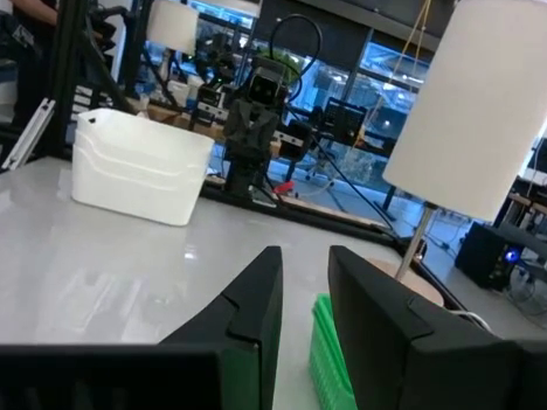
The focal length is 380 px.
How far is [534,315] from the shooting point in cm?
312.7

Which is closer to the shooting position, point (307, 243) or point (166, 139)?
point (166, 139)

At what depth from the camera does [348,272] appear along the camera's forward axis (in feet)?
0.283

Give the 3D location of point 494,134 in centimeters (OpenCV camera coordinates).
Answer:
(26.4, -8.3, 44.7)

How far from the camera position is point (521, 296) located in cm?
340.8

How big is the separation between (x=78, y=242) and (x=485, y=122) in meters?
0.508

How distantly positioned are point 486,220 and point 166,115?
5.268 ft

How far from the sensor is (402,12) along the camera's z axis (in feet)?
14.670

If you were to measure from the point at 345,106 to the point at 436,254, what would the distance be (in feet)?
6.226

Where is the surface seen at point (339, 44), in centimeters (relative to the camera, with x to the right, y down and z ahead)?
(78.8, -190.9, 451.4)

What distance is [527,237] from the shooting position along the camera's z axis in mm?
3355

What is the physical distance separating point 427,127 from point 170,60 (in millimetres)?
1827

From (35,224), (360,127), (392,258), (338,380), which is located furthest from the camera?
(360,127)

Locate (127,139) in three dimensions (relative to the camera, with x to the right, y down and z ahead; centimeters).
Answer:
(-21.2, -9.6, 55.8)

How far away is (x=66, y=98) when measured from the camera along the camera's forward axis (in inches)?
28.15

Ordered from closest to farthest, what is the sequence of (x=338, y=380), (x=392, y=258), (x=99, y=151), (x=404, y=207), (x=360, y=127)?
(x=338, y=380) → (x=99, y=151) → (x=392, y=258) → (x=360, y=127) → (x=404, y=207)

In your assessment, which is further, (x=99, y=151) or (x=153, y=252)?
(x=99, y=151)

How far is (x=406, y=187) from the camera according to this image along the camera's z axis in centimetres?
50.6

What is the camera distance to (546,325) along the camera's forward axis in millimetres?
3022

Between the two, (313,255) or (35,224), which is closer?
(35,224)

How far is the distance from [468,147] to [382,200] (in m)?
4.802

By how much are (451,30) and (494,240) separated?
137.55 inches

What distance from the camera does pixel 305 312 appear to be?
47.0 centimetres
